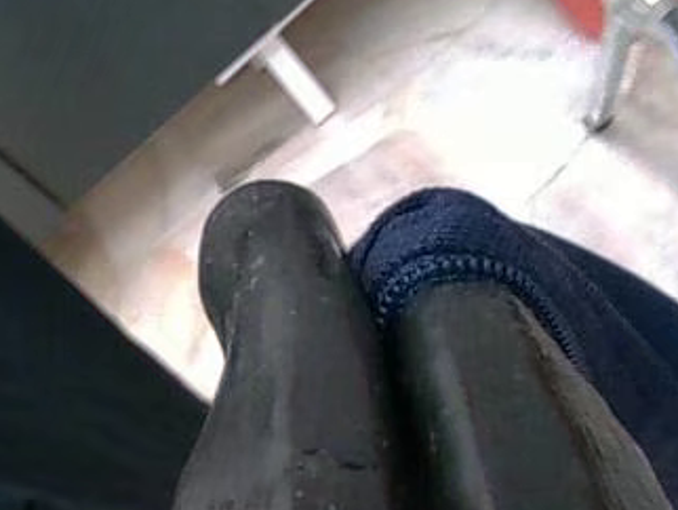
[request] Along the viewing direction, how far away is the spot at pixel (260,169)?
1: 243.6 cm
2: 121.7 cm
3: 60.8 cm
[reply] 2
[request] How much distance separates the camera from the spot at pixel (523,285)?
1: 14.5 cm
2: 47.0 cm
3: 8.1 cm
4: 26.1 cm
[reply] 3
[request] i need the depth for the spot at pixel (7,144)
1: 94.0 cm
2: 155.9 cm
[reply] 1
